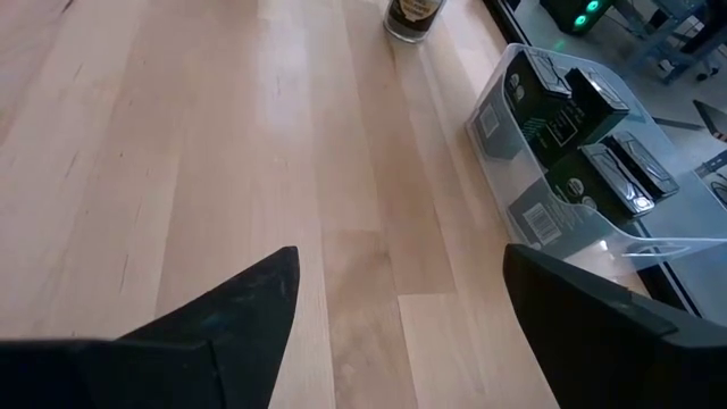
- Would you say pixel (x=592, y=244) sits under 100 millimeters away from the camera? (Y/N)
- N.
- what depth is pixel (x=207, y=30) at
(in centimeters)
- 33.2 centimeters.
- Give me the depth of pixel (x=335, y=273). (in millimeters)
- 238 millimeters.
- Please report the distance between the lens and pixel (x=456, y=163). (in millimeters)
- 337 millimeters.
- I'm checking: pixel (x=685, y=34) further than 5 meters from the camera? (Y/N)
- N.
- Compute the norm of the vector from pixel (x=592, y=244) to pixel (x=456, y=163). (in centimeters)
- 13.3 centimeters.
